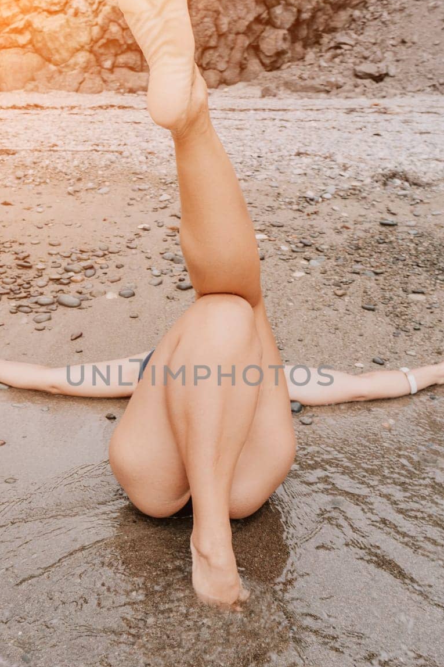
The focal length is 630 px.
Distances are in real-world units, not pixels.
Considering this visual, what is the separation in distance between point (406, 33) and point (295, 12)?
2.24 meters

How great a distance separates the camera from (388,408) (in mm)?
2967

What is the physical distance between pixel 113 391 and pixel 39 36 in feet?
35.9

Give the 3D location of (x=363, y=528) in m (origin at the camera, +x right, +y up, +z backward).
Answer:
(0.50, -0.69, -2.20)

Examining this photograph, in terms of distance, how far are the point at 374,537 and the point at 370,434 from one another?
677 mm

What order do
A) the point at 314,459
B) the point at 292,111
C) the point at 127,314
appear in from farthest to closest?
the point at 292,111 → the point at 127,314 → the point at 314,459

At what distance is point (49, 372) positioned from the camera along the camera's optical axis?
2.92 metres

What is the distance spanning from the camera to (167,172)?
5.89 meters

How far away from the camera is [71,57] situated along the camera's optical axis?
11.8 metres

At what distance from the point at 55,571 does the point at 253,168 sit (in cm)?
479

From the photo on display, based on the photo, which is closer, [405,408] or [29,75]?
[405,408]

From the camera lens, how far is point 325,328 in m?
3.70

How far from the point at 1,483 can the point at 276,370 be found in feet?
3.78

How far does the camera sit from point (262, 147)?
22.3 feet

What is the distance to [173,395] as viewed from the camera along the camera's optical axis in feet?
5.98

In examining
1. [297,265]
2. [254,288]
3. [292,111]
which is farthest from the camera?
[292,111]

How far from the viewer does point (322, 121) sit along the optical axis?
8271 millimetres

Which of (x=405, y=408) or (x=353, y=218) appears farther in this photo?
(x=353, y=218)

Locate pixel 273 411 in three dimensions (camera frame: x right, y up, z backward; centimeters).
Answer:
(17, -26, -207)

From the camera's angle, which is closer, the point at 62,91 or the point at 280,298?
the point at 280,298

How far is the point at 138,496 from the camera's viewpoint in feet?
6.73

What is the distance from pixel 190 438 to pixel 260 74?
12.1 m

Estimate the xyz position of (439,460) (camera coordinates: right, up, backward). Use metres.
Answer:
(0.89, -0.52, -2.60)
